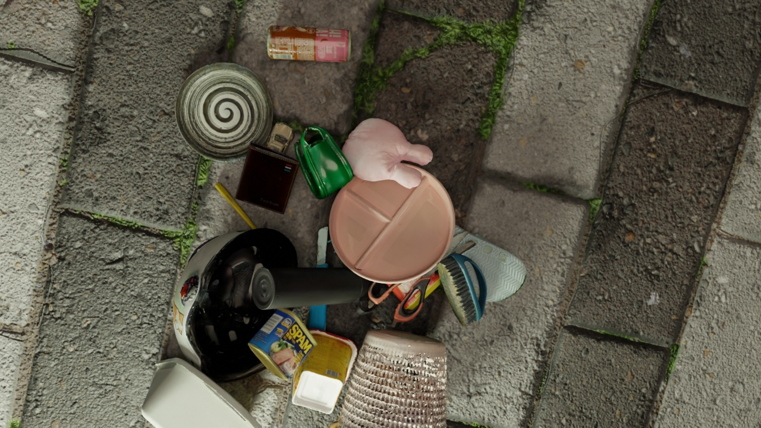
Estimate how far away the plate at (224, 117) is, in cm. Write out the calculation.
Edges: (175, 111), (273, 111)
Real size ~ 17.9 cm
Size in the image = 273 - 175 = 98 px
Focal length ~ 550 px
Distance = focal length * real size / size in the image = 550 * 17.9 / 98 = 100.5 cm
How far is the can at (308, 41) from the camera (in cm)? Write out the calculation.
Edges: (266, 42), (350, 46)
Real size ~ 14.9 cm
Size in the image = sqrt((350 - 266)**2 + (46 - 42)**2) = 84 px
Distance = focal length * real size / size in the image = 550 * 14.9 / 84 = 97.6 cm
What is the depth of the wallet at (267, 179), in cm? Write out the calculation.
Edges: (275, 151), (257, 206)
Real size ~ 10.5 cm
Size in the image = sqrt((275 - 257)**2 + (206 - 151)**2) = 58 px
Distance = focal length * real size / size in the image = 550 * 10.5 / 58 = 99.6 cm
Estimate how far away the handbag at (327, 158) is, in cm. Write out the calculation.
Edges: (303, 130), (337, 191)
Real size ~ 12.3 cm
Size in the image = sqrt((337 - 303)**2 + (191 - 130)**2) = 70 px
Distance = focal length * real size / size in the image = 550 * 12.3 / 70 = 96.6 cm
